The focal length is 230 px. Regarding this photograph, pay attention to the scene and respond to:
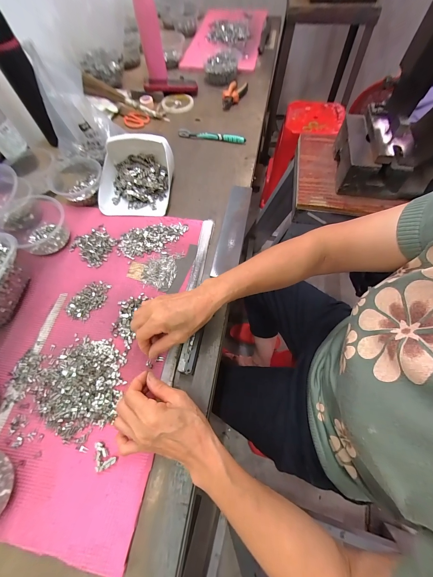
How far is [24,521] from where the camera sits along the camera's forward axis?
10.90 inches

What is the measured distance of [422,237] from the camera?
0.249 meters

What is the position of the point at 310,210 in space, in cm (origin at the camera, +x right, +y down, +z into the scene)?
(23.5, -19.6, 57.2)

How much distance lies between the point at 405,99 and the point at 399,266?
0.402 meters

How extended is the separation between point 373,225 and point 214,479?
36.9 cm

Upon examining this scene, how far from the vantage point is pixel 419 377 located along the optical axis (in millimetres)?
207

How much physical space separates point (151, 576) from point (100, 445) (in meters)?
0.149

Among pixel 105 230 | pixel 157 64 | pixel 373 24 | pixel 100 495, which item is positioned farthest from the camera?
pixel 373 24

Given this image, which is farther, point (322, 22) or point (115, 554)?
point (322, 22)

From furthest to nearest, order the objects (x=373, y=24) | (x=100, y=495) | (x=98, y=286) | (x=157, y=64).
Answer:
(x=373, y=24)
(x=157, y=64)
(x=98, y=286)
(x=100, y=495)

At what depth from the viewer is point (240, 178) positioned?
0.555 meters

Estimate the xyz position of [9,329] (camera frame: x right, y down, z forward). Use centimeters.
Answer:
(-34.9, 6.9, 38.5)

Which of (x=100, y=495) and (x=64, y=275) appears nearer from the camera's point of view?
(x=100, y=495)

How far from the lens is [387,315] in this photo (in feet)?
0.890

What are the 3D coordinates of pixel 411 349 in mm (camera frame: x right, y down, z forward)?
(194, 61, 228)

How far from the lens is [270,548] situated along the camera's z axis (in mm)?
236

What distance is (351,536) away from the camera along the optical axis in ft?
2.119

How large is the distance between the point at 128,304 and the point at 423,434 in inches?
15.47

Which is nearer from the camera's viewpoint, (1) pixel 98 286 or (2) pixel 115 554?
(2) pixel 115 554

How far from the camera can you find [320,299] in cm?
57.9

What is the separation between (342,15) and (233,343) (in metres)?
1.624

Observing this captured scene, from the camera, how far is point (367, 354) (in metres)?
0.280

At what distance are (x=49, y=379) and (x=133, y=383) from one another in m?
0.152
